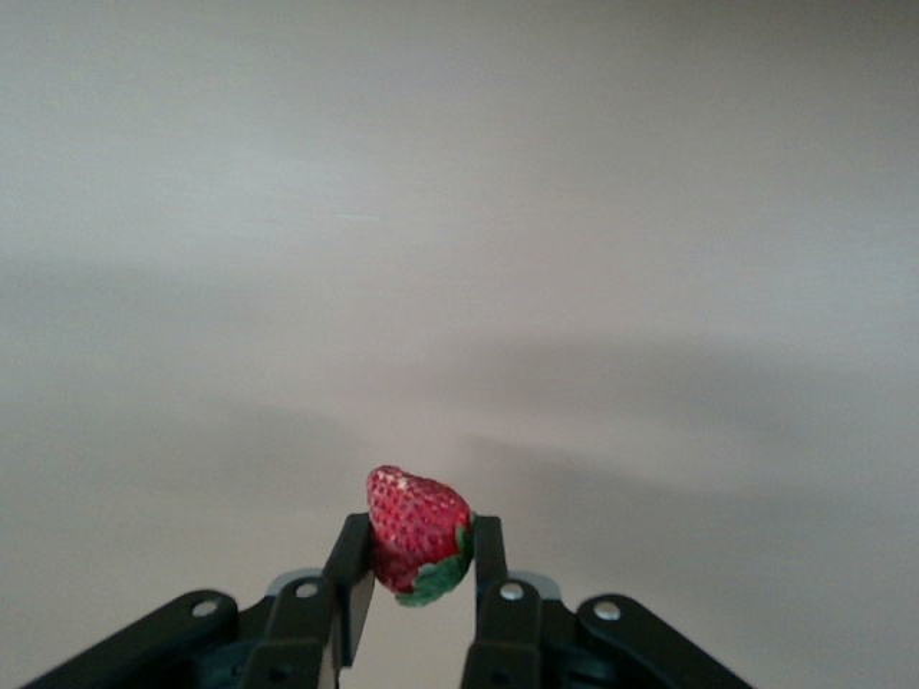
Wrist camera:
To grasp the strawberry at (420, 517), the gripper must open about 2.6 cm.
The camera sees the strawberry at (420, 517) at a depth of 14.7 cm.
